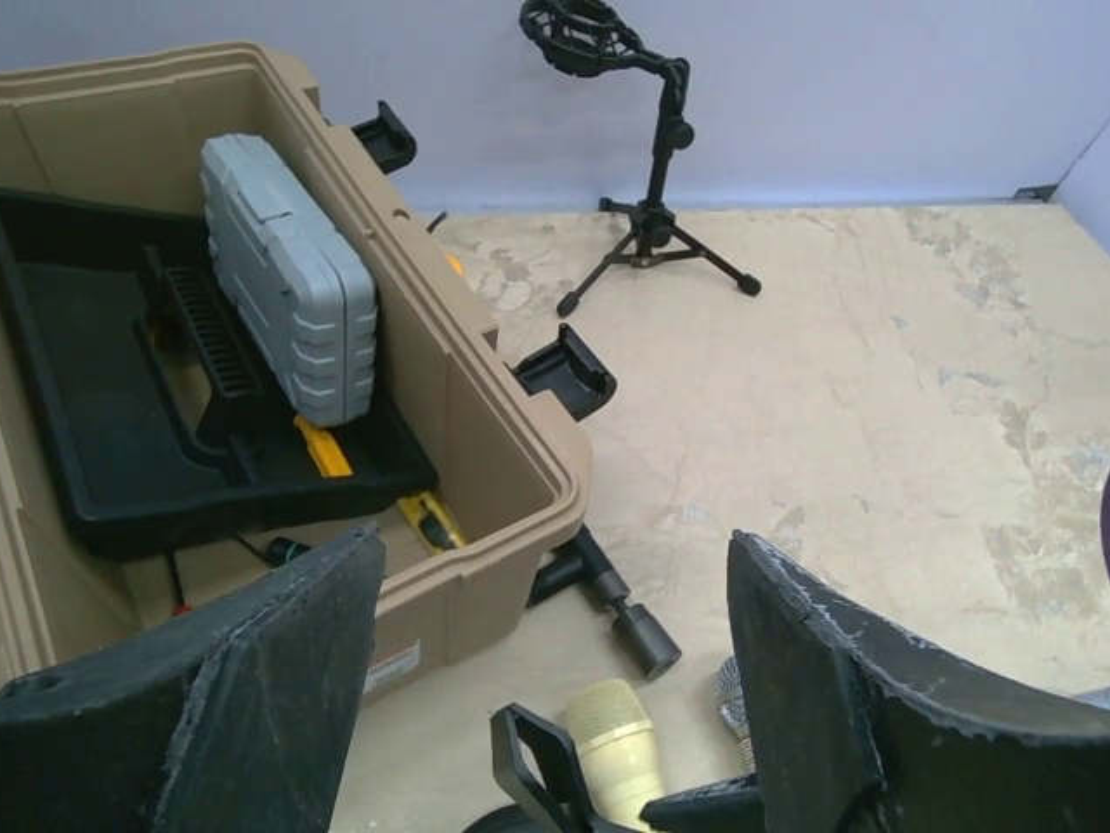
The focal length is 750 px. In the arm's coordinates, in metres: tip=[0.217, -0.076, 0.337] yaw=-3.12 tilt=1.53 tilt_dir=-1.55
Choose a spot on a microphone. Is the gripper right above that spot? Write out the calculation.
Microphone: at (607, 721)
Where the gripper would land: (528, 699)
Error right in the image ≈ 0.052 m
Error up in the image ≈ 0.056 m (as if seen from straight overhead; perspective puts the point's pixel below the landing spot)
Image right, in the arm's axes = (cos(yaw), sin(yaw)) = (cos(-3.12), sin(-3.12)) = (-1.000, -0.022)
Image up, in the arm's axes = (-sin(yaw), cos(yaw)) = (0.022, -1.000)
Move = error right · image right + error up · image up = 0.052 · (-1.000, -0.022) + 0.056 · (0.022, -1.000) = (-0.051, -0.057) m
New position = tip + move = (0.217, -0.076) + (-0.051, -0.057) = (0.166, -0.133) m
Distance to move = √((-0.051)² + (-0.057)²) = 0.076 m
Lined up (within 0.02 m)? 0.076 ≥ 0.02, so no
